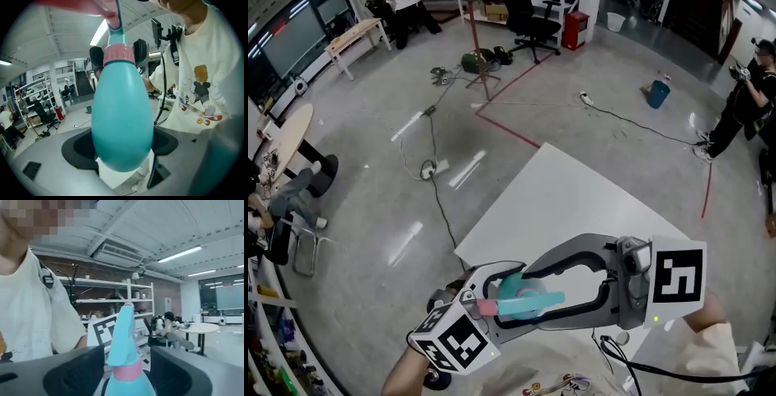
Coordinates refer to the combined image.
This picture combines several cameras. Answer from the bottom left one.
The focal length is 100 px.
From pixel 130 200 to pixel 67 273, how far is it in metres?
2.370

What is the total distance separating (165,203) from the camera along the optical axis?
139.6 cm

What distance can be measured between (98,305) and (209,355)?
3467 mm

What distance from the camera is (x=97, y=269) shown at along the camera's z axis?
3.312m

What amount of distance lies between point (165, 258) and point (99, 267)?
6.926 feet

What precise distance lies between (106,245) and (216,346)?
4.439 meters

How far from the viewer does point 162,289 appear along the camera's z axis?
5.550 meters

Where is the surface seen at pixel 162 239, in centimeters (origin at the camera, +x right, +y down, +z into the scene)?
(112.8, -162.4, 255.6)

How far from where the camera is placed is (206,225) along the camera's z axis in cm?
172.4

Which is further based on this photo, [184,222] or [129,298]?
[129,298]

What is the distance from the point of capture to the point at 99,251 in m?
2.723

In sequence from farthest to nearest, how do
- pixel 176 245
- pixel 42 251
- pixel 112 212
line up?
pixel 176 245, pixel 42 251, pixel 112 212

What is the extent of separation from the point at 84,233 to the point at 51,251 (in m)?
1.043

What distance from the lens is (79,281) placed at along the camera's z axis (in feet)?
7.608

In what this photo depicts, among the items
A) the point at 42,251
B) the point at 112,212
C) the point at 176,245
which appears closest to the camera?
the point at 112,212

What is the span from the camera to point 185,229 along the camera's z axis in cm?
202.9

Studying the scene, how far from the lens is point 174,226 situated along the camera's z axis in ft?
6.556

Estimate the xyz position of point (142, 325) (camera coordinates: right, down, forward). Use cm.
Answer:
(67.8, 89.2, 333.6)

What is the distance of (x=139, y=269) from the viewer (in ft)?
13.502

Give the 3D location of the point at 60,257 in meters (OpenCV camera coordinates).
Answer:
(-1.769, -1.134, 2.647)

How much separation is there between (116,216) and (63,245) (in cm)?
186.5

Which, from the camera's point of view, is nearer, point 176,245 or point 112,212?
point 112,212
